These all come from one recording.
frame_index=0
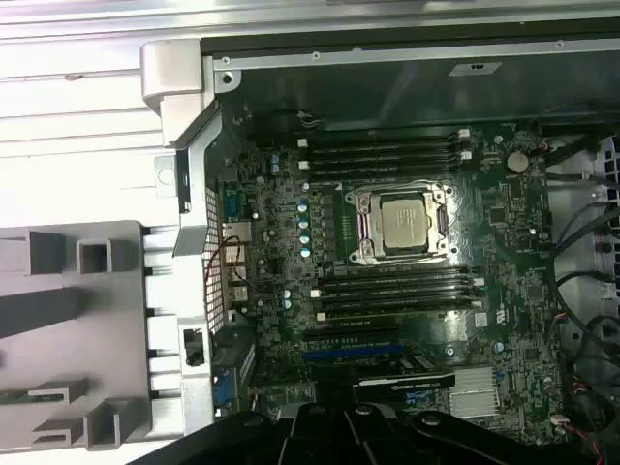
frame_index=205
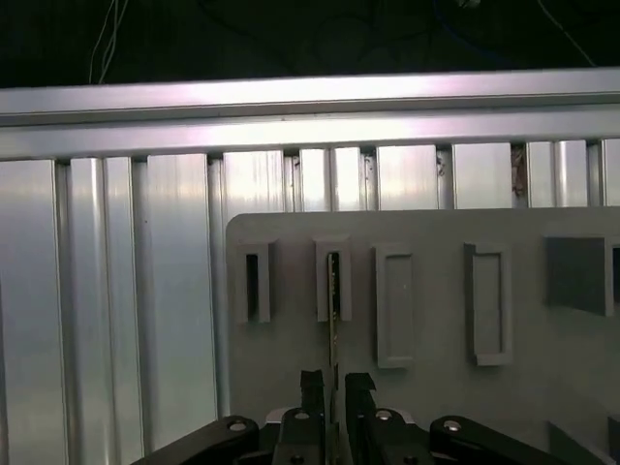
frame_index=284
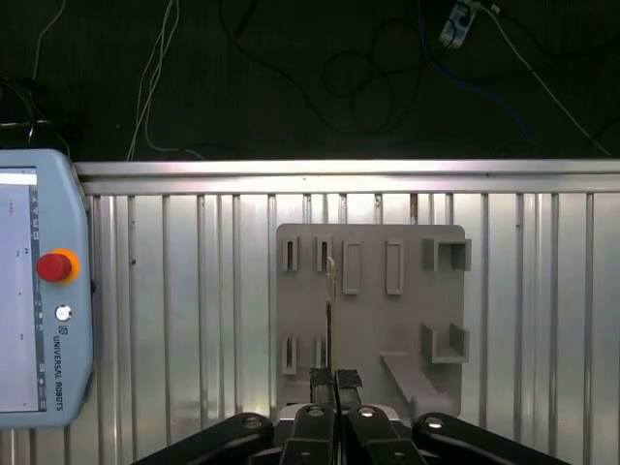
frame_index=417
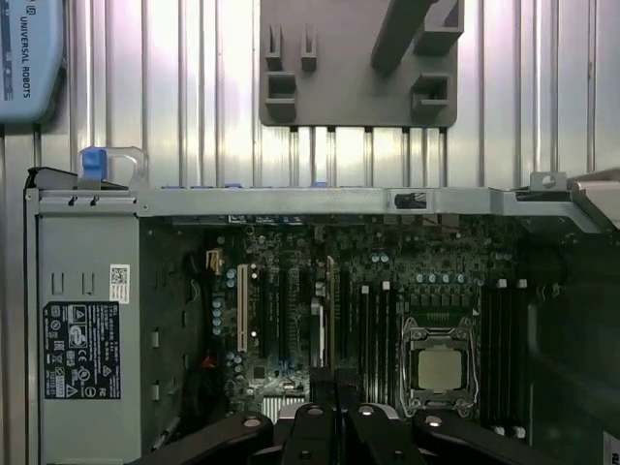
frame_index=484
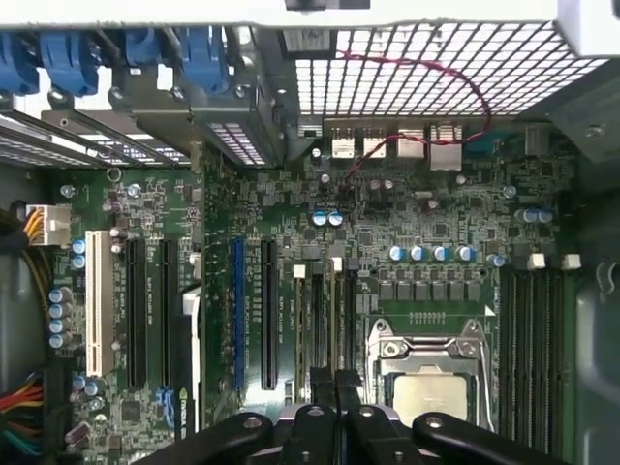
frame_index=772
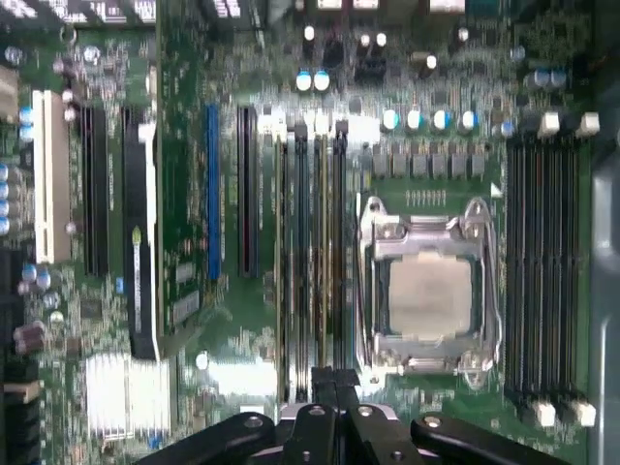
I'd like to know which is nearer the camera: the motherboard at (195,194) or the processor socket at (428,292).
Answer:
motherboard
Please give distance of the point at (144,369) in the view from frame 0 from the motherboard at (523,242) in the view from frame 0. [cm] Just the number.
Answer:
38.0
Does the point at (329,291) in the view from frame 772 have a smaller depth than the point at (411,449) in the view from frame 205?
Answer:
No
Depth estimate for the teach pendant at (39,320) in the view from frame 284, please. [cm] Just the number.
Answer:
40.4
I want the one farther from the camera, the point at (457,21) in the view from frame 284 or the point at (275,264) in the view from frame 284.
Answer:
point at (457,21) in the view from frame 284
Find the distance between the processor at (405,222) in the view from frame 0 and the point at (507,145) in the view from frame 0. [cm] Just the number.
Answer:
12.6
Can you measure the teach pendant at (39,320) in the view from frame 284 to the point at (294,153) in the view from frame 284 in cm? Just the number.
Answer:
96.4
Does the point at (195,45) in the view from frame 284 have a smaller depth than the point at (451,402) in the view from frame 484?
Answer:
No
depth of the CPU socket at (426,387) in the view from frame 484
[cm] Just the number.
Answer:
22.7
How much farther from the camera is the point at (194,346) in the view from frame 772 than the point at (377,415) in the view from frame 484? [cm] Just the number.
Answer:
9.6
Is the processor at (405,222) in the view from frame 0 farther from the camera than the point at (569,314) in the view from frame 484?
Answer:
Yes
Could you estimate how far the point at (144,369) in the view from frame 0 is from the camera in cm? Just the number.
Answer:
36.3
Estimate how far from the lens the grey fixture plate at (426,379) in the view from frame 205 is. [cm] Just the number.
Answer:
19.3
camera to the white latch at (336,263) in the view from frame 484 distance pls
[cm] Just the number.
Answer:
21.7
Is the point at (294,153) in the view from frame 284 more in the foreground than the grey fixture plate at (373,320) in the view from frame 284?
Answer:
No
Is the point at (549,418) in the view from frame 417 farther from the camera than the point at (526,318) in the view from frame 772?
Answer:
Yes
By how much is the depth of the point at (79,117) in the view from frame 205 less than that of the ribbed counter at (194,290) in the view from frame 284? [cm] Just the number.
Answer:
23.6
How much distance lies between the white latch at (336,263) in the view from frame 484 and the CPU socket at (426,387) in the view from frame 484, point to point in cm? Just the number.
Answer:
9.3
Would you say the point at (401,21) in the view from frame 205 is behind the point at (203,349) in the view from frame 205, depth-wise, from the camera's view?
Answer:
Yes
